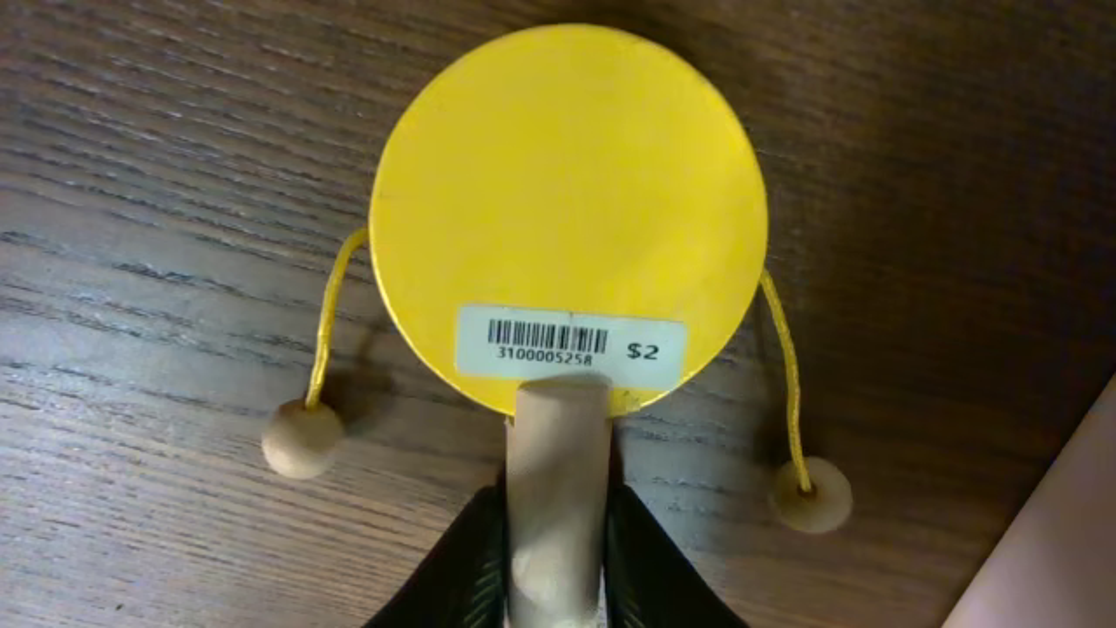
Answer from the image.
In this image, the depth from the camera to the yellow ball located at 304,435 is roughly 8.6cm.
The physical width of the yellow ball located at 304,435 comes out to 1.1cm.
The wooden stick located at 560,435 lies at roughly 7.6cm from the camera.
